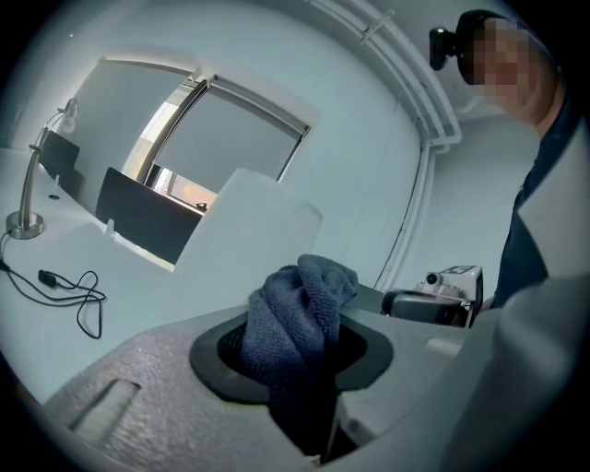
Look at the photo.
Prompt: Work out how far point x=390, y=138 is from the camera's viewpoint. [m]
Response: 0.85 m

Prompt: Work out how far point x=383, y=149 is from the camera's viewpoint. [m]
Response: 0.83 m

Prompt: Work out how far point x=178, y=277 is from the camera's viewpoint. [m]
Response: 0.12 m

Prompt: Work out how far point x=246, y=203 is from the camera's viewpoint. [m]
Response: 0.12 m

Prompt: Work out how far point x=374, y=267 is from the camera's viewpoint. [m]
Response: 0.98 m

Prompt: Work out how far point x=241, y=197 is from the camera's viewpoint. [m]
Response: 0.12 m

